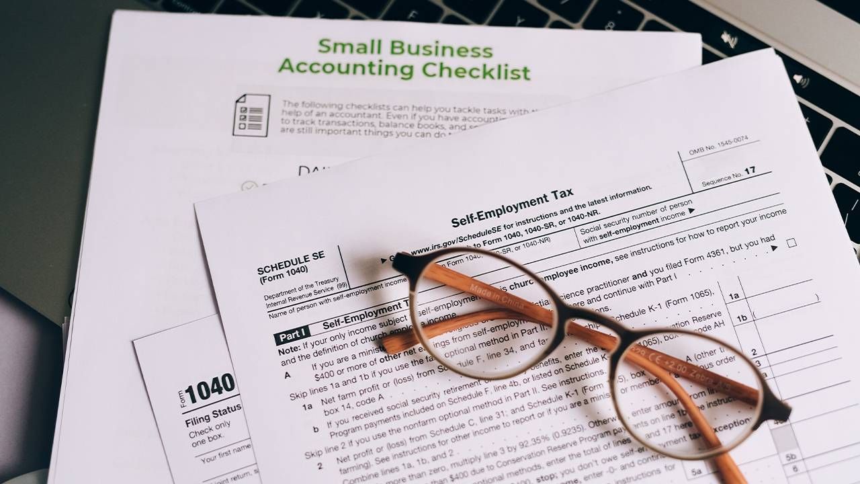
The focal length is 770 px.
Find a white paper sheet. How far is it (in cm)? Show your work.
Position in the image: (209, 156)
Endpoints: (76, 291), (669, 33)
Size in pixels = √((669 - 76)² + (291 - 33)²) = 647 px
Physical size ≈ 23.8 cm
Distance = focal length · physical size / size in pixels = 770 · 23.8 / 647 = 28.3 cm
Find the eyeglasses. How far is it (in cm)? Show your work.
Position in the image: (639, 371)
Endpoints: (396, 268), (785, 419)
Size in pixels = √((785 - 396)² + (419 - 268)²) = 417 px
Physical size ≈ 14.1 cm
Distance = focal length · physical size / size in pixels = 770 · 14.1 / 417 = 26.0 cm
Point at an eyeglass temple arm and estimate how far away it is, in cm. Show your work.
Position in the image: (547, 318)
Endpoints: (423, 275), (756, 391)
Size in pixels = √((756 - 423)² + (391 - 275)²) = 353 px
Physical size ≈ 12.0 cm
Distance = focal length · physical size / size in pixels = 770 · 12.0 / 353 = 26.2 cm
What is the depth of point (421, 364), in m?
0.264
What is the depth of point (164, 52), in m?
0.289
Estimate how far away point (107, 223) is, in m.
0.277
